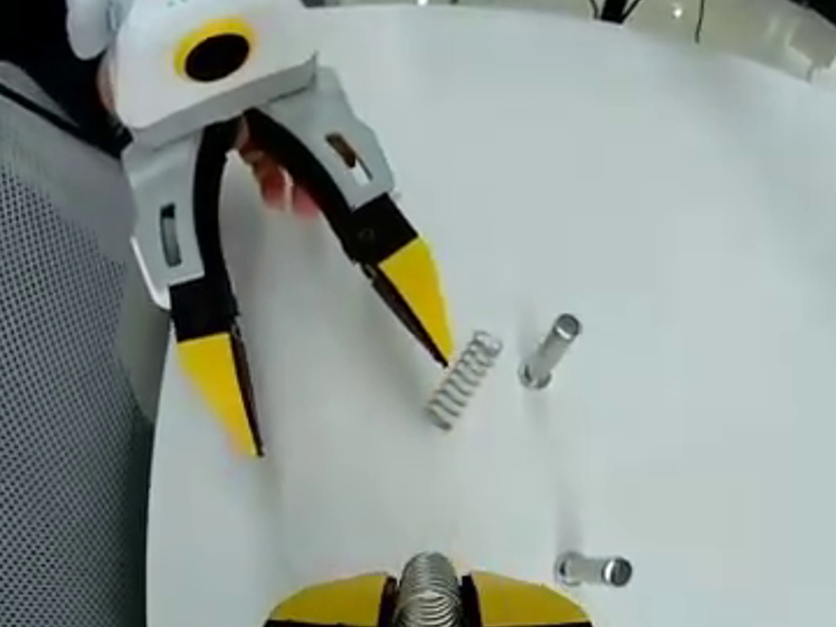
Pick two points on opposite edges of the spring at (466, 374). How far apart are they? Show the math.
Real size ~ 5.4 cm
Endpoints: (435, 423), (492, 336)
Size in pixels = sqrt((492 - 435)**2 + (423 - 336)**2) = 104 px
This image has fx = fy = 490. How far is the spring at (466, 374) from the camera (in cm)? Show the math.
Depth = focal length * real size / size in pixels = 490 * 5.4 / 104 = 25.4 cm
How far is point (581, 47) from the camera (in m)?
0.381
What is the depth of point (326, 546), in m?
0.216
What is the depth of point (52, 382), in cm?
20.3
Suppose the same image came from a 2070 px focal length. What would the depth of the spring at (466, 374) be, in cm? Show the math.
Depth = focal length * real size / size in pixels = 2070 * 5.4 / 104 = 107.5 cm
